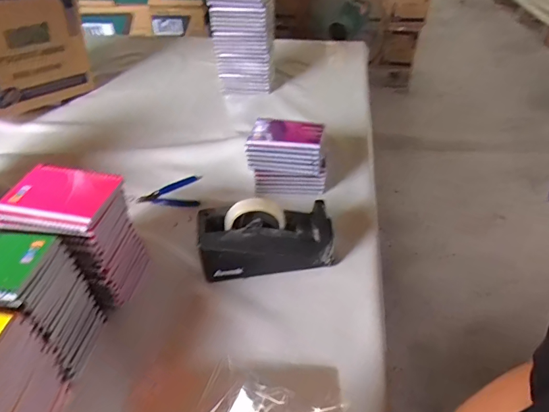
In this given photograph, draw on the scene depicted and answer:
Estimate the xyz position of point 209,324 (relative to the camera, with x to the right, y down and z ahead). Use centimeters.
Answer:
(-9.0, 16.5, 55.0)

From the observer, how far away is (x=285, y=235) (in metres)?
0.577

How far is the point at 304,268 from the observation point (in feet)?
2.014

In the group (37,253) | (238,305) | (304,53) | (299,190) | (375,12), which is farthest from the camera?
(375,12)

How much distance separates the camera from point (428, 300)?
1469 mm

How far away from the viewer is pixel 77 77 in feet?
3.347

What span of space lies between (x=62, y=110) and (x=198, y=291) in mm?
729

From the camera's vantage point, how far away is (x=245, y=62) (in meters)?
0.978

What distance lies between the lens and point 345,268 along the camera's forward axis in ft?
2.009

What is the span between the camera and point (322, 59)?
1097 mm

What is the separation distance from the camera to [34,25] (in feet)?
2.950

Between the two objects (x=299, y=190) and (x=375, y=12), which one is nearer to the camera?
(x=299, y=190)

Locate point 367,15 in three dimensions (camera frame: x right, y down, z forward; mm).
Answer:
(476, -973, 2019)

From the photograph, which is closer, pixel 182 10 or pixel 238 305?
pixel 238 305

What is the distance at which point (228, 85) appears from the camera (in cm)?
101.5

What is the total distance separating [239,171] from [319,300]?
332 millimetres

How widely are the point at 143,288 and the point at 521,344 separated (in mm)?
1337

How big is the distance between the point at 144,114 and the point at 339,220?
614 mm

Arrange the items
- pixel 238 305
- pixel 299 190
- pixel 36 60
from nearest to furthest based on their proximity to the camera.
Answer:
pixel 238 305 → pixel 299 190 → pixel 36 60

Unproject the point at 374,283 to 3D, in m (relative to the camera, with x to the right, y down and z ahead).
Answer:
(0.146, 0.114, 0.579)

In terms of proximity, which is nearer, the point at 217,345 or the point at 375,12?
the point at 217,345

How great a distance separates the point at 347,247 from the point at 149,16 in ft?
5.161

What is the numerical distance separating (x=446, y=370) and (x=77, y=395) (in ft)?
3.862
